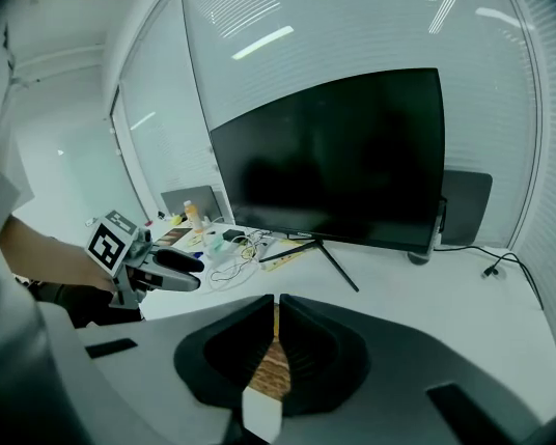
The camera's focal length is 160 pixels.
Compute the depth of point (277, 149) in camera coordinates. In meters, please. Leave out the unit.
0.368

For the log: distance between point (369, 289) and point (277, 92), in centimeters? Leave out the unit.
65.6

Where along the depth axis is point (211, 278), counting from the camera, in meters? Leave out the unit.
0.515

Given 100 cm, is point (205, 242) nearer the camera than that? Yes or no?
Yes.

